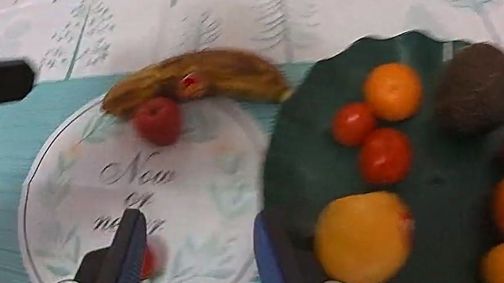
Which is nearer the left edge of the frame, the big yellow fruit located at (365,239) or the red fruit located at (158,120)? the red fruit
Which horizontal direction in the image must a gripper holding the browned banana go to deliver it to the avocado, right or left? right
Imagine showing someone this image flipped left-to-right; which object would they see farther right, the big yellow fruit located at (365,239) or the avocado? the big yellow fruit
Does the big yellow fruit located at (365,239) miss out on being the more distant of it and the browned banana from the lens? yes
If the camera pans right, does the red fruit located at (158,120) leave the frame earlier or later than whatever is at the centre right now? earlier
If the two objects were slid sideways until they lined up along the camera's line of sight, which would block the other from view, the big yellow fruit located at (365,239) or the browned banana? the big yellow fruit
